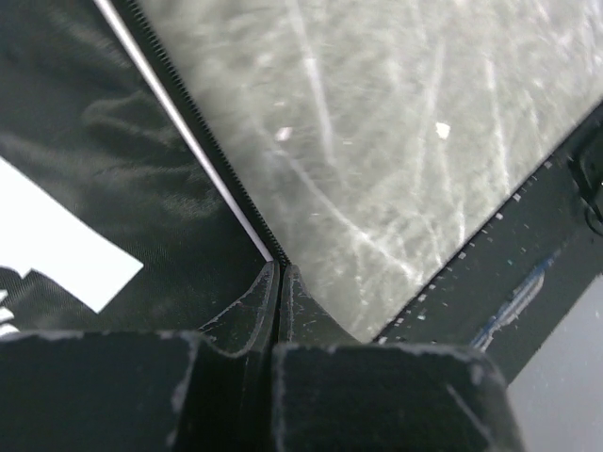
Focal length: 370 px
The spot at pixel x=28, y=306 is at a depth of 17.0 cm.
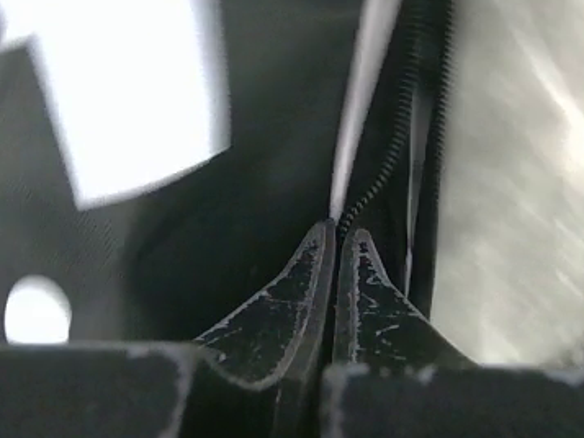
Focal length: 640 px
The spot at pixel x=391, y=388 is at a depth of 3.3 cm.
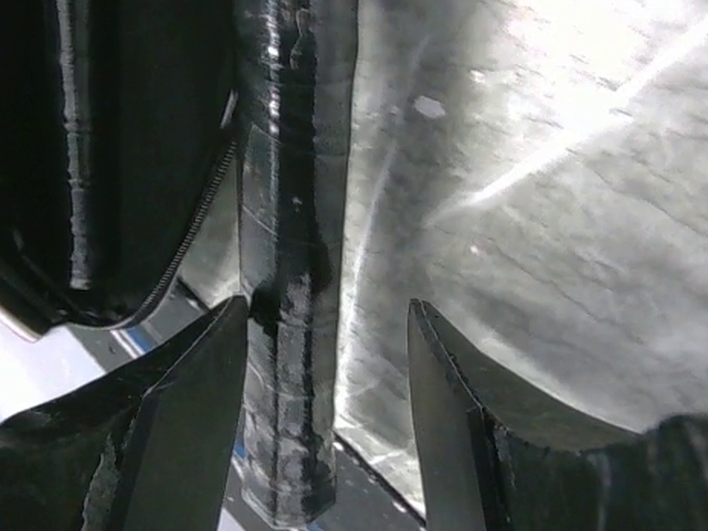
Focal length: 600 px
The spot at pixel x=109, y=417 is at a depth of 7.7 cm.
